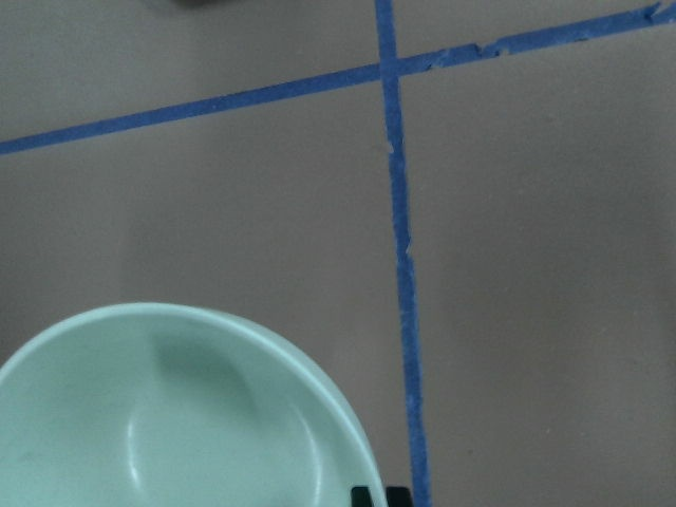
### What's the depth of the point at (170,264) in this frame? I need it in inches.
12.6 in

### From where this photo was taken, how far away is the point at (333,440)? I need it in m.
0.186 m

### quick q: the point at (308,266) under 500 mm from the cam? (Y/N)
Y

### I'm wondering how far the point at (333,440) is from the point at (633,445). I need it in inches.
6.0 in

